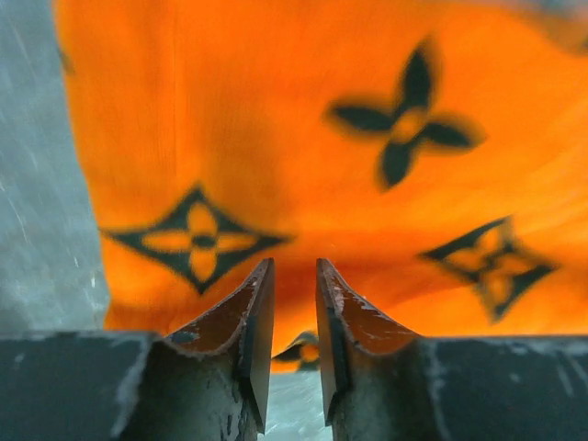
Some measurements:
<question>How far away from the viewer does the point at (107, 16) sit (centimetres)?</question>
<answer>It's about 11.0 centimetres away.</answer>
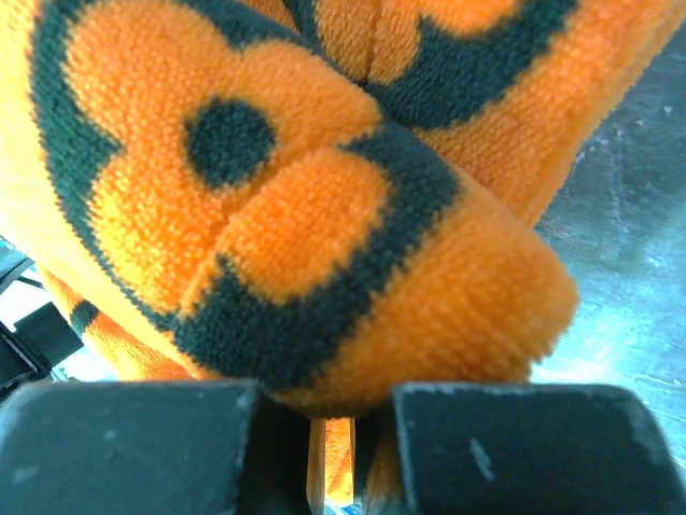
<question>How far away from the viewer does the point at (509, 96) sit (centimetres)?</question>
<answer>It's about 6.5 centimetres away.</answer>
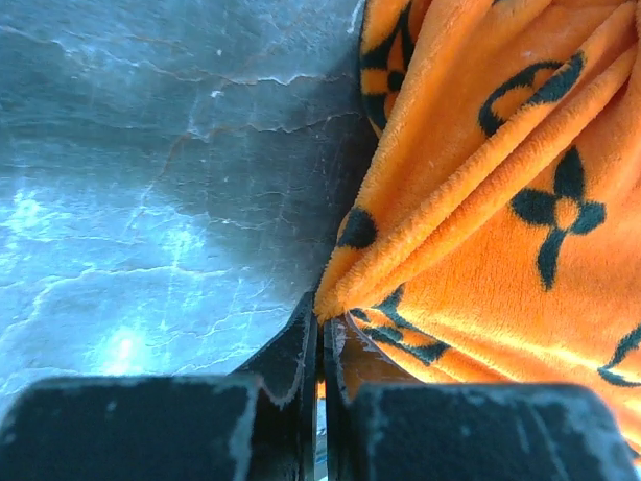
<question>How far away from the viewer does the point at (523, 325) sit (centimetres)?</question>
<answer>It's about 15.4 centimetres away.</answer>
